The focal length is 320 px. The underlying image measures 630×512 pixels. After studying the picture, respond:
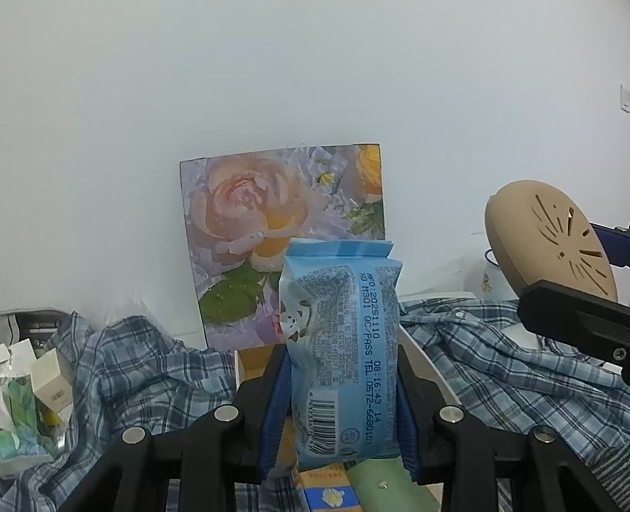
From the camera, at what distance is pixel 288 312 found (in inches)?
3.96

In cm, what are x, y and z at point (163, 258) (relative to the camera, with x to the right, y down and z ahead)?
(-24.3, 0.1, 47.0)

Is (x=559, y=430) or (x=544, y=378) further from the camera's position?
(x=544, y=378)

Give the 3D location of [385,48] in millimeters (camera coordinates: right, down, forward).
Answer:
(105, -334, 424)

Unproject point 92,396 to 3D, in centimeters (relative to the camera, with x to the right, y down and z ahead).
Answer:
(-27.7, 16.5, 29.1)

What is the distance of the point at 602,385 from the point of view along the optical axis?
0.950ft

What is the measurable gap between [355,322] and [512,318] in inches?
20.29

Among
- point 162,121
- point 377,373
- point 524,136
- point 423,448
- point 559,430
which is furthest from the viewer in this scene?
point 524,136

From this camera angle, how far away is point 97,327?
0.48 meters

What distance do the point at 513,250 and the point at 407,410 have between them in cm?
6.3

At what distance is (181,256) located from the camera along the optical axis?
0.48 m

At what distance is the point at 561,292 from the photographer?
7.5 centimetres

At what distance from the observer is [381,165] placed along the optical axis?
465 millimetres

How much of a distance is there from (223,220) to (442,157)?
38.5 centimetres

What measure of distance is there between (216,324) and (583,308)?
1.523 feet

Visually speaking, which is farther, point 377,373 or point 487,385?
point 487,385

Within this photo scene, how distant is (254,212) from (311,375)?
37.9cm

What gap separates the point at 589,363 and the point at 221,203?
0.61m

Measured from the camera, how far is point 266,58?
1.305 feet

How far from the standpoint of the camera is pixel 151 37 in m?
0.34

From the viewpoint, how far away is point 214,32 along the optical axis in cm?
36.4

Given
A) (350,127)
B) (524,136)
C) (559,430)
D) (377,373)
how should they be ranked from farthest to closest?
(524,136)
(350,127)
(559,430)
(377,373)

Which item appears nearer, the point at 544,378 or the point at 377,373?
the point at 377,373
